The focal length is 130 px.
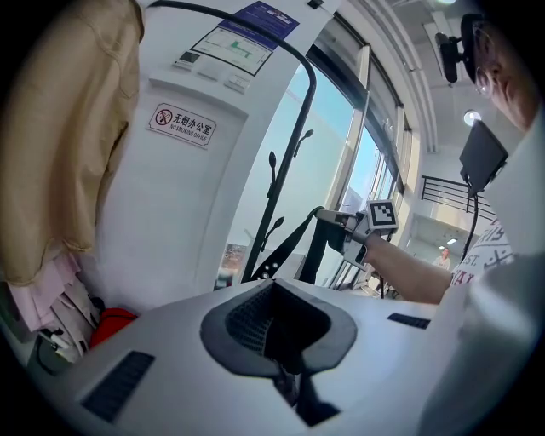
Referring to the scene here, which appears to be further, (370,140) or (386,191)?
(386,191)

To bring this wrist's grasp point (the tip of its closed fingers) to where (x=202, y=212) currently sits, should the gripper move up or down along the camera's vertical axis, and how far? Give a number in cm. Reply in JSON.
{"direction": "up", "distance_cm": 7.4}

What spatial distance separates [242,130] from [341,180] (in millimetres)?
1134

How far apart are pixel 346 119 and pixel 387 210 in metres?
1.527

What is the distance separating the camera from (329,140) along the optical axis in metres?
1.085

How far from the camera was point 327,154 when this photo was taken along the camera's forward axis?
3.645 feet

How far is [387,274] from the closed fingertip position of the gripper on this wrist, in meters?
0.283

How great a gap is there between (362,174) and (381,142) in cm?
76.9

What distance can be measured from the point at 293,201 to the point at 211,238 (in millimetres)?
748

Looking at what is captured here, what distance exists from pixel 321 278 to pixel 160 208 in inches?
74.97

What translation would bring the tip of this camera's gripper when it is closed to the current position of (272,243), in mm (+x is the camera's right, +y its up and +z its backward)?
(-18, -167, -980)

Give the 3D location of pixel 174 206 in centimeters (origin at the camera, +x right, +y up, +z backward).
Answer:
(-38.2, 4.3, -42.5)

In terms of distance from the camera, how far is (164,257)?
44.5 cm

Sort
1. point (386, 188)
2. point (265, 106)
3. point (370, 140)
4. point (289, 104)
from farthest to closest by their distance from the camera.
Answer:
point (386, 188)
point (370, 140)
point (289, 104)
point (265, 106)

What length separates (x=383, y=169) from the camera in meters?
1.662

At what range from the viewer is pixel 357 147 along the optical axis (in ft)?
3.738

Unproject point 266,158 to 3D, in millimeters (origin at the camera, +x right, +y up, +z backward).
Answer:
(-51, 420, -871)

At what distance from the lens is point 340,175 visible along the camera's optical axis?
4.025 feet

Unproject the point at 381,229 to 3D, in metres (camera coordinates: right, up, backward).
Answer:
(0.232, -0.026, -0.227)

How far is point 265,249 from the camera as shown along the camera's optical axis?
107.9cm

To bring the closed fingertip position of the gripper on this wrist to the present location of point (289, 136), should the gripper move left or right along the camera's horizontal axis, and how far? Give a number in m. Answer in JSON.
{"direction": "right", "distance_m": 0.115}

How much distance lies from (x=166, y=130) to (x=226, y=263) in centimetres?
109.8

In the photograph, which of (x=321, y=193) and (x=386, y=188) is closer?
(x=321, y=193)

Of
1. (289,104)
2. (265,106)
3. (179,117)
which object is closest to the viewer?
(179,117)

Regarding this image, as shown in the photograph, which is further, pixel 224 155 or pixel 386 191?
pixel 386 191

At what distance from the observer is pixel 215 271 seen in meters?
0.545

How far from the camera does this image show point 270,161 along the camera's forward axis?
31.6 cm
